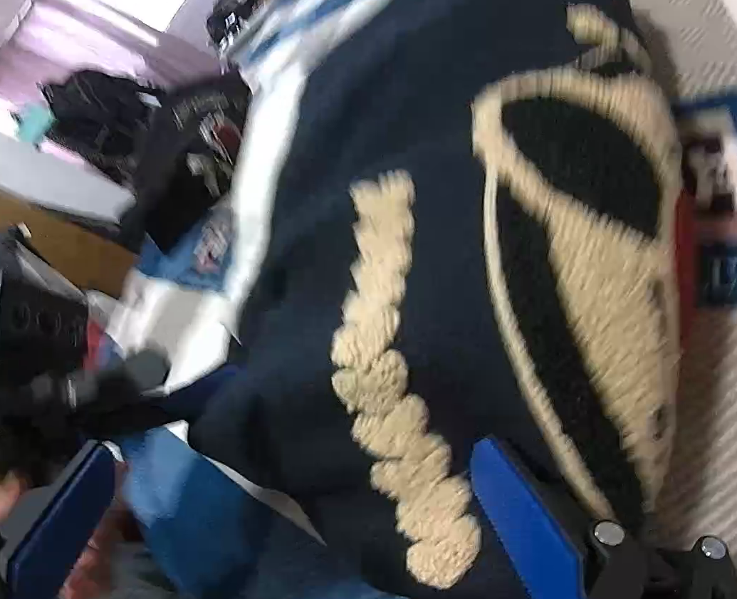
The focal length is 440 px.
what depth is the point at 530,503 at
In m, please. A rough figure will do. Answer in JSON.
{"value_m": 0.09}
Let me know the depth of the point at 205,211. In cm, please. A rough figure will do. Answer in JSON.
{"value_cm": 71}
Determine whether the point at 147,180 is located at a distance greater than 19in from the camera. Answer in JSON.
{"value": true}
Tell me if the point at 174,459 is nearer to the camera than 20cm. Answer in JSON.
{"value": false}
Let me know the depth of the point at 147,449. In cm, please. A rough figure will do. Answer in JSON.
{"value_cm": 46}
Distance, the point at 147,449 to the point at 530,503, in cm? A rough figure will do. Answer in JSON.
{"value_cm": 50}
